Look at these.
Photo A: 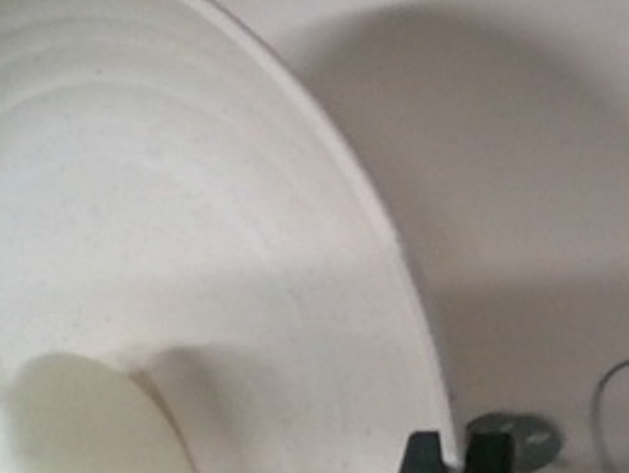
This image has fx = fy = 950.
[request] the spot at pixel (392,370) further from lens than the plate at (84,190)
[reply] No.
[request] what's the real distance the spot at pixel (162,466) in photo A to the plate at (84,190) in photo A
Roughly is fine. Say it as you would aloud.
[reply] Seven centimetres.
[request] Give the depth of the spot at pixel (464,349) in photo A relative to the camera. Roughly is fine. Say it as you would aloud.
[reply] Twenty-four centimetres.
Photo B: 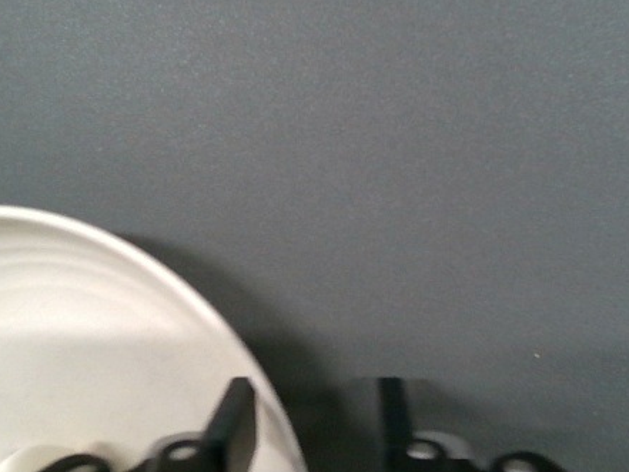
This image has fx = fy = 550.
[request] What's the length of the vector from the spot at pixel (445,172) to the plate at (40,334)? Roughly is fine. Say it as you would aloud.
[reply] Fourteen centimetres.
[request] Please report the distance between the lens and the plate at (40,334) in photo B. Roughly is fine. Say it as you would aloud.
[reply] Eighteen centimetres.
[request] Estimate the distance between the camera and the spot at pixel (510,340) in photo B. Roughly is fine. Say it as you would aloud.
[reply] Sixteen centimetres.
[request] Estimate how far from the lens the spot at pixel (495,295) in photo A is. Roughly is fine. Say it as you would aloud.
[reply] Twenty-three centimetres.
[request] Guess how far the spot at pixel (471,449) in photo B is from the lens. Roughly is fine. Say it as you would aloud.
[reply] Seventeen centimetres.
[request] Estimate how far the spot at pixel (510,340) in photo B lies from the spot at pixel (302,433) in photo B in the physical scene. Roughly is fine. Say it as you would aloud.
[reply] Seven centimetres.
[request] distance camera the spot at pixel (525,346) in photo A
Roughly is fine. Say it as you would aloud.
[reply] Twenty-three centimetres.
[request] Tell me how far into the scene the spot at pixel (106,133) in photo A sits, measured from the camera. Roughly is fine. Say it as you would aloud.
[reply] Twenty-two centimetres.
